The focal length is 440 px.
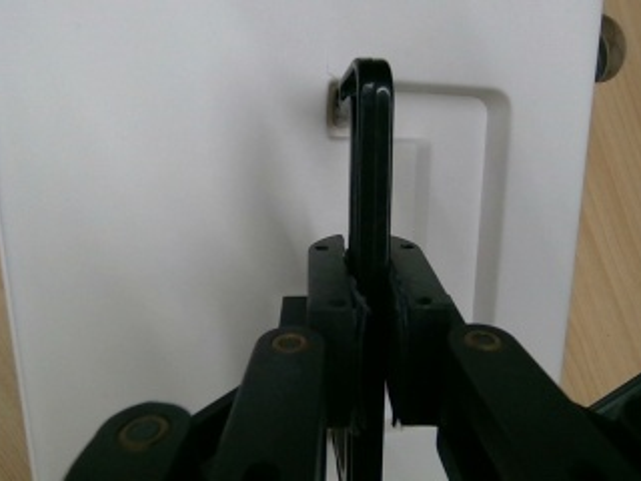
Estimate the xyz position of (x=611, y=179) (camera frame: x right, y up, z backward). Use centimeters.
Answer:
(22.3, 4.7, -32.7)

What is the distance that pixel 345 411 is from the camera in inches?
3.05

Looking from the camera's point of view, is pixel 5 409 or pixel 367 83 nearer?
pixel 367 83

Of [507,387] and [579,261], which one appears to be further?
[579,261]

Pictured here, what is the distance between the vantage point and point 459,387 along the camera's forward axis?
2.57 inches

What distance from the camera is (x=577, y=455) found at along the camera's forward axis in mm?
48

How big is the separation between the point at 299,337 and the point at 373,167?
0.116 feet

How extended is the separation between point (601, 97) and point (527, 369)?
34.0cm

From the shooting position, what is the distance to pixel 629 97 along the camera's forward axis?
32.6 centimetres

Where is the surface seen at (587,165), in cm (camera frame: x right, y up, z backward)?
(20.1, 5.6, -32.3)

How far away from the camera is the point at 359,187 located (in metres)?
0.086

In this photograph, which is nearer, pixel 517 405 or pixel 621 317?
pixel 517 405

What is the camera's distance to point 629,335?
0.339 metres

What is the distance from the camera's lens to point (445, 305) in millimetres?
76

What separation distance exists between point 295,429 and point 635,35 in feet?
1.324

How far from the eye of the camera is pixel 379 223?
0.284 feet

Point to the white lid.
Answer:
(173,201)

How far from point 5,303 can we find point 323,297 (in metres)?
0.251
